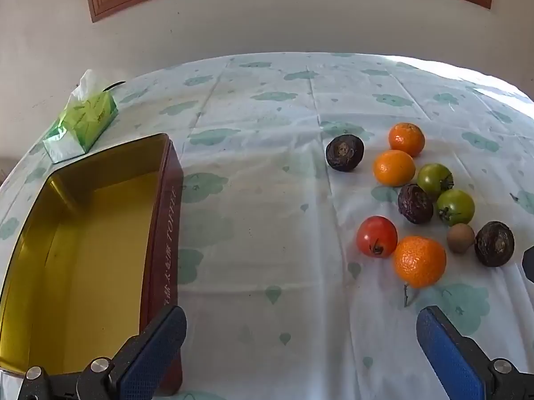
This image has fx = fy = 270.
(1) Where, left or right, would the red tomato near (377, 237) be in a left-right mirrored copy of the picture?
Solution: left
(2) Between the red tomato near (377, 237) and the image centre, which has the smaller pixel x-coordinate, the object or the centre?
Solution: the centre
